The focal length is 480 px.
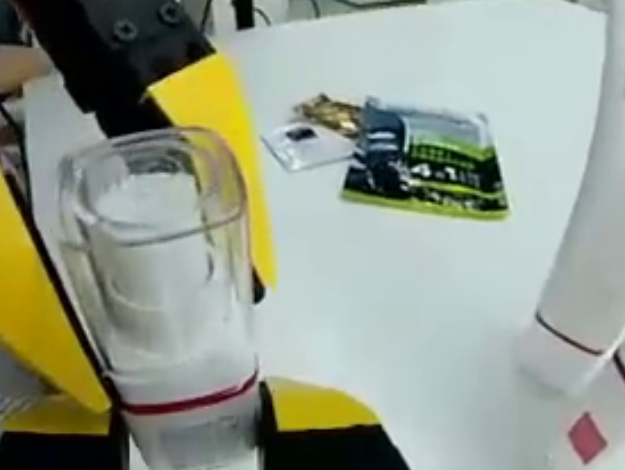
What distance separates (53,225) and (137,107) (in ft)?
0.808

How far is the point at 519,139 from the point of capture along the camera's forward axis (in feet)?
1.283

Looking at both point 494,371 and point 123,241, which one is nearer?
point 123,241

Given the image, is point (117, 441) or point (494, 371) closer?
point (117, 441)

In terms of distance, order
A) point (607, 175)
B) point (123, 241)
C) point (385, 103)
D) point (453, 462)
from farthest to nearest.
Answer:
point (385, 103)
point (453, 462)
point (607, 175)
point (123, 241)

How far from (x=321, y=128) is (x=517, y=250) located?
195 mm

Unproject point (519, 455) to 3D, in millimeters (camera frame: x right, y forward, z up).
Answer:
(94, 179, -96)

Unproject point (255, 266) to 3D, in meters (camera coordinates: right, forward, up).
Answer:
(-0.011, 0.094, -0.006)

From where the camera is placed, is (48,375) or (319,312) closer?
(48,375)

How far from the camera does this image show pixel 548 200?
321mm

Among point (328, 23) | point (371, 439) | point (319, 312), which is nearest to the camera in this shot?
point (371, 439)

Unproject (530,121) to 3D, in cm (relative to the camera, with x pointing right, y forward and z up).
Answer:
(21.5, 41.9, 9.9)

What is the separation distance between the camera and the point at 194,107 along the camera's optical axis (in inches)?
3.42

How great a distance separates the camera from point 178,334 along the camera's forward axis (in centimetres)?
7.7

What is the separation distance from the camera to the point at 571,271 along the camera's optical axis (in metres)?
0.176

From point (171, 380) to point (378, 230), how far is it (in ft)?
0.740

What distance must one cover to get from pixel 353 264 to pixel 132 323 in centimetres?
20.5

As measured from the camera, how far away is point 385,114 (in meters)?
0.417

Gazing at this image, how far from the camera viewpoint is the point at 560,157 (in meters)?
0.369

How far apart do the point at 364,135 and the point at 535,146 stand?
0.154m

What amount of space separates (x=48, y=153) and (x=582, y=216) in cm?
38.9

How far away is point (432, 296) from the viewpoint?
0.253 metres

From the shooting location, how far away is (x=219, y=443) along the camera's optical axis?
0.317ft
